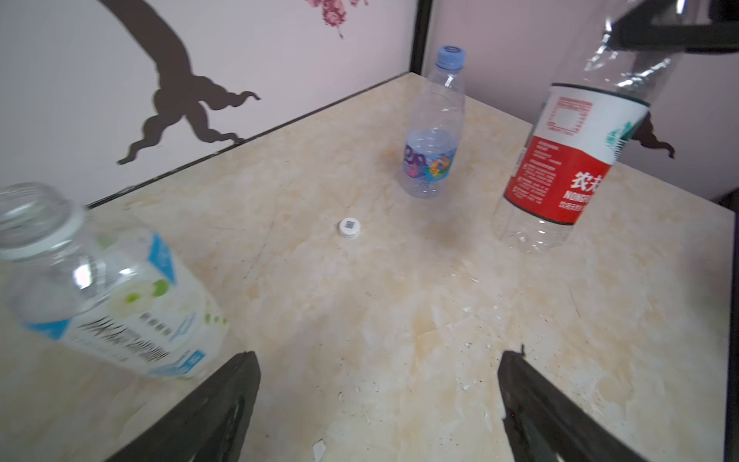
<question>what's the real distance the point at x=457, y=179 to the point at x=652, y=128
Reply in plain English.</question>
<answer>Best guess: 426mm.</answer>
<question>The point at x=457, y=179 nearer to the lens than the point at x=258, y=399? Write 1 for yes and 0 for no.</question>
<answer>0</answer>
<question>If you measured from the camera, would the point at x=101, y=399 or the point at x=652, y=128 be closer? Reply in plain English.</question>
<answer>The point at x=101, y=399, it seems.</answer>
<question>Can you see whether the point at x=233, y=379 or the point at x=604, y=123 is farther from the camera? Reply in plain English.</question>
<answer>the point at x=604, y=123</answer>
<question>Determine the distance from the point at x=101, y=399 to the point at x=135, y=122. Reply in plain English.</question>
<answer>Looks like 364mm.</answer>
<question>Estimate depth: the point at x=135, y=122. Reply in plain English.</question>
<answer>The depth is 405mm.</answer>
